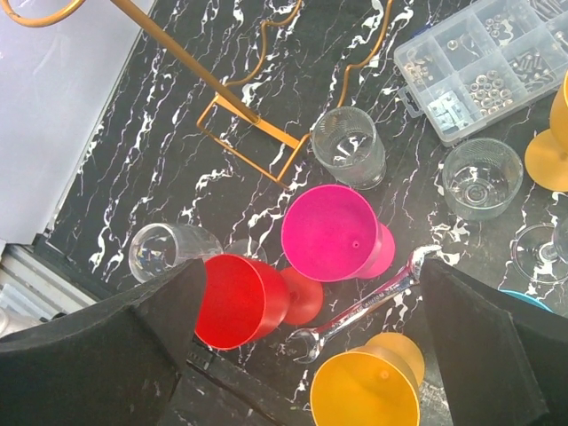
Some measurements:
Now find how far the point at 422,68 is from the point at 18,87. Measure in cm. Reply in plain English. The distance is about 60.6 centimeters.
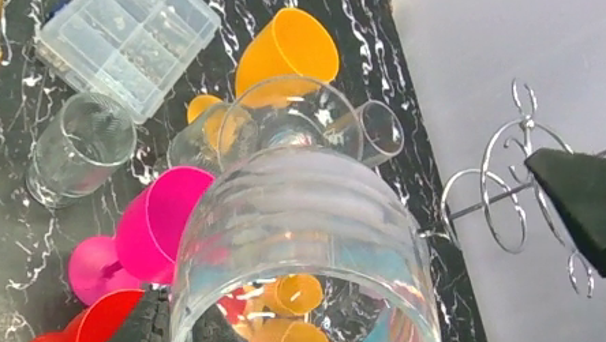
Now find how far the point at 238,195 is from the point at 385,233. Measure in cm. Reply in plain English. The distance is about 3.7 centimeters.
